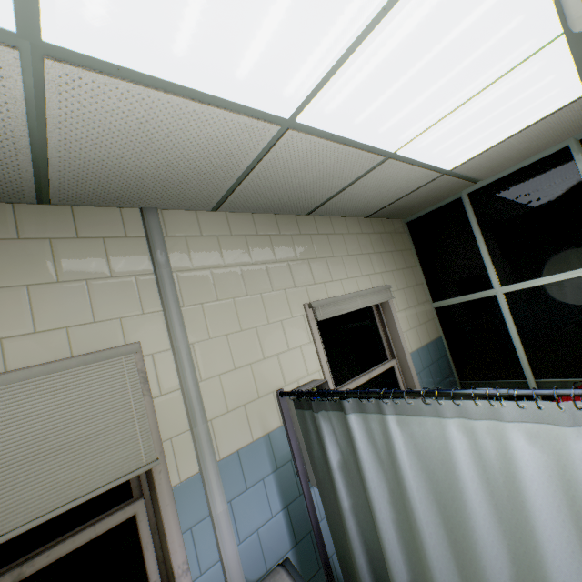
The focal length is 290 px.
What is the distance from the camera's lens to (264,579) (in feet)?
5.25

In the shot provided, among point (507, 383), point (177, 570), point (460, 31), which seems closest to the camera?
point (460, 31)

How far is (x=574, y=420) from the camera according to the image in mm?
846

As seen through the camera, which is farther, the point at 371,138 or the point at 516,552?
the point at 371,138

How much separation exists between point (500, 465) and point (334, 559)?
1819 millimetres

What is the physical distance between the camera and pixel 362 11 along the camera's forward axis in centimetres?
103

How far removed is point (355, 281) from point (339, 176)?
1.21 m

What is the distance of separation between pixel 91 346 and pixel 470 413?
182cm

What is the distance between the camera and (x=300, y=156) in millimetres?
1828

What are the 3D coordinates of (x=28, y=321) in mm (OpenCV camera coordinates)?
(-1309, 152, 1452)

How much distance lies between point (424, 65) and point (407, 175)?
1300 mm

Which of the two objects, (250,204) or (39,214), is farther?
(250,204)

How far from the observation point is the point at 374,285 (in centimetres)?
332

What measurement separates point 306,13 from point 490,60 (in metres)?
1.07

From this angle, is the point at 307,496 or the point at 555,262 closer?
the point at 307,496

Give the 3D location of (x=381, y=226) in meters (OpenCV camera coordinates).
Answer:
(1.17, -0.83, 3.75)

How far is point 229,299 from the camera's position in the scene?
2160 mm

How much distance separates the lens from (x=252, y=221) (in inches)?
97.7

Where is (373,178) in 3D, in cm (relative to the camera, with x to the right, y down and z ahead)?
(70, -95, 246)

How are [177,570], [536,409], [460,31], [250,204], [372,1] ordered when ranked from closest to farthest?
[536,409] < [372,1] < [460,31] < [177,570] < [250,204]

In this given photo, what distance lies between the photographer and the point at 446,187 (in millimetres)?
3252

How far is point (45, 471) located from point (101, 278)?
963mm

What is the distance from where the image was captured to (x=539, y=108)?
207 centimetres
